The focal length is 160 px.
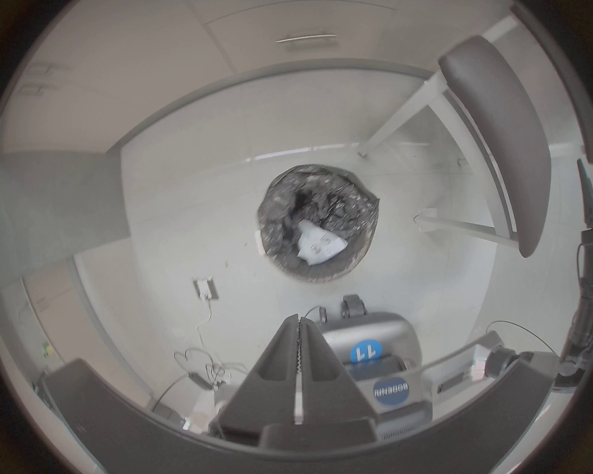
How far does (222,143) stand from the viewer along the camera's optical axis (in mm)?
518

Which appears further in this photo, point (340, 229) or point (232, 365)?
point (232, 365)

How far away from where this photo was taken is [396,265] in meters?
0.58

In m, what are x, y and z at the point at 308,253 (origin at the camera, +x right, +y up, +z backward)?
(0.030, -0.039, -0.370)

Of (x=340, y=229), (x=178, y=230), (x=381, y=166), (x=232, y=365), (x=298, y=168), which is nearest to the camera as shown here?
(x=298, y=168)

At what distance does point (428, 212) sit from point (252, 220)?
27.51 inches

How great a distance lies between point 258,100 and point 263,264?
0.63 meters

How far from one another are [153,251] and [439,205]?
4.386 feet

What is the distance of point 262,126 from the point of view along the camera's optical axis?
1.639ft

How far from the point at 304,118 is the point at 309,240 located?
0.44 meters

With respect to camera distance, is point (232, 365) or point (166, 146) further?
point (232, 365)

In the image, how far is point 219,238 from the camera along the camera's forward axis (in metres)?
0.60

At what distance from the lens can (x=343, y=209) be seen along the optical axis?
1.094ft

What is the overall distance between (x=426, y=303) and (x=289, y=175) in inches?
33.75

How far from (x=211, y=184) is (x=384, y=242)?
0.70 meters

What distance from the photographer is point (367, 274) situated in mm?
594

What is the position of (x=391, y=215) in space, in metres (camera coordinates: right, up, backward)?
(0.359, 0.082, -0.539)

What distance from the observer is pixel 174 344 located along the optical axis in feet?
2.60

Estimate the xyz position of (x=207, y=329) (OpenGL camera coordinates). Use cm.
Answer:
(-47.3, -49.5, -71.7)

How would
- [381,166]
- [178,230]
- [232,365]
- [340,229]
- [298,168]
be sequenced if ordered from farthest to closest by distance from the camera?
[232,365]
[178,230]
[381,166]
[340,229]
[298,168]

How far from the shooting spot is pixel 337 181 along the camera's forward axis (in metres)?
0.29

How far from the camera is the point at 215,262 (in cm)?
62.3

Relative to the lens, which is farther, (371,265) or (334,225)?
(371,265)
